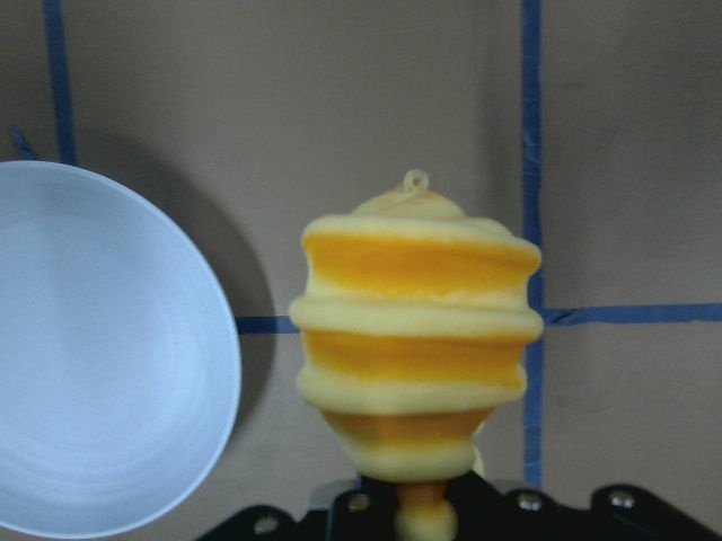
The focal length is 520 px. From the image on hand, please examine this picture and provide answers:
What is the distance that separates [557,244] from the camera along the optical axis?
0.912 feet

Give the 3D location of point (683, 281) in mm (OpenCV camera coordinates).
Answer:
(170, 6, 279)

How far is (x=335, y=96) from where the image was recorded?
27.0cm

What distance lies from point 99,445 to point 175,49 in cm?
22.4

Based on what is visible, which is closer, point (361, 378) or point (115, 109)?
point (361, 378)

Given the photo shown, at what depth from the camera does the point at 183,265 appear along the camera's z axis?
0.28 meters

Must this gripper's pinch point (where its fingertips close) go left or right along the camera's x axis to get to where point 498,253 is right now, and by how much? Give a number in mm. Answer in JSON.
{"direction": "right", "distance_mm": 19}

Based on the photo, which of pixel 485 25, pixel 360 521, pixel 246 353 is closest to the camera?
pixel 360 521

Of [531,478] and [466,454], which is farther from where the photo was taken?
[531,478]

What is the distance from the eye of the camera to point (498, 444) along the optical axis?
0.30m

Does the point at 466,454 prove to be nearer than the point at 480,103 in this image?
Yes

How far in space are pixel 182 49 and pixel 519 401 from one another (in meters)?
0.26

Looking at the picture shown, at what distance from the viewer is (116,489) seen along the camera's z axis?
0.30m

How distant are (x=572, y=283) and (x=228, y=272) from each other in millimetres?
185

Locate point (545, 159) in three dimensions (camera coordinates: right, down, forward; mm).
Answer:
(94, -58, 272)

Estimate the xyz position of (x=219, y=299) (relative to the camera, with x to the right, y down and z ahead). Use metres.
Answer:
(-0.072, 0.014, 0.264)

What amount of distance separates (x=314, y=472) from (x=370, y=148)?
7.29 inches

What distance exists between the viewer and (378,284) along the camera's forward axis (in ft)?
0.38

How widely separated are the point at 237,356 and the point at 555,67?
0.713ft

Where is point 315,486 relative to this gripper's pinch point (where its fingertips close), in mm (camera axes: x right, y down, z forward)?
(-39, 67, 143)

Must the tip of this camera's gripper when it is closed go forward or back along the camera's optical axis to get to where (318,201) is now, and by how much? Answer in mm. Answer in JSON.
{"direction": "forward", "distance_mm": 118}

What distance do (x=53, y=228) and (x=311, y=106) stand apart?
0.15 metres

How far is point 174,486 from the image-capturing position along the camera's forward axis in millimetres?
279

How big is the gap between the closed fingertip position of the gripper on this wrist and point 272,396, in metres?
0.15

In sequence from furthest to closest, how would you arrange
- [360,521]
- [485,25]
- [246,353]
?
[246,353], [485,25], [360,521]

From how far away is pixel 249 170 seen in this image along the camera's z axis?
277 millimetres

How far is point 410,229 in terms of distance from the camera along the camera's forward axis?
0.12 meters
